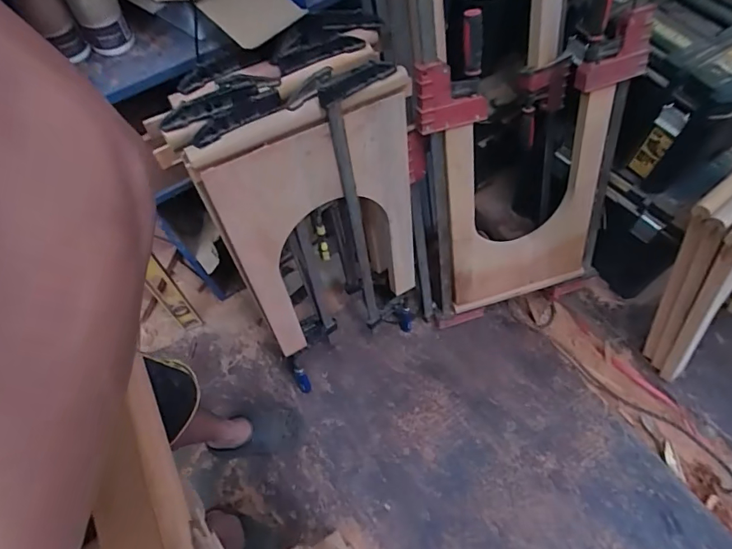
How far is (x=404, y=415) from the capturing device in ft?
3.90

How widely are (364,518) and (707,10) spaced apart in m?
1.43

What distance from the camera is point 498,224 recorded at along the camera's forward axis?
150.0cm

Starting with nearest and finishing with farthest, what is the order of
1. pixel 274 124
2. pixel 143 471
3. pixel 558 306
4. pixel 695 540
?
pixel 143 471
pixel 274 124
pixel 695 540
pixel 558 306

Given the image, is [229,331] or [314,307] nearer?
[314,307]

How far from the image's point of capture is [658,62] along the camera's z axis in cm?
89.9

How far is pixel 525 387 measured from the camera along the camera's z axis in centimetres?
122.5

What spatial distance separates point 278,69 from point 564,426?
110.0 cm

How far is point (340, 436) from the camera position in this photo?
116.5 centimetres

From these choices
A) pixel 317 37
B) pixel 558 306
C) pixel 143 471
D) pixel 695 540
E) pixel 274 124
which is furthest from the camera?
pixel 558 306

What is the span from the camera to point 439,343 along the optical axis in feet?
4.15

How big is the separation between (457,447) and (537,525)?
0.815ft

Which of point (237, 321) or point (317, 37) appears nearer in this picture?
point (317, 37)

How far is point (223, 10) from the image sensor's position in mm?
706

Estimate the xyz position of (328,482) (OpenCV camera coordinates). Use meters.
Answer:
(-0.094, 0.521, 1.113)

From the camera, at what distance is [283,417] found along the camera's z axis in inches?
46.33

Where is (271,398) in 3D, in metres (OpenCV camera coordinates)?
(-0.256, 0.336, 1.208)

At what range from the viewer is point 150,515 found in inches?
10.50

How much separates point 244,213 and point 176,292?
1.812 feet

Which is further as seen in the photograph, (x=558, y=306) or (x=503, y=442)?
(x=558, y=306)

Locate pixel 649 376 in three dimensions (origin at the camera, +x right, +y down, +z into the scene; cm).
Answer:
(81.5, 29.2, 127.8)

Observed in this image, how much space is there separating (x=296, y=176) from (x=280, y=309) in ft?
1.02

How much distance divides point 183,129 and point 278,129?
14.3cm
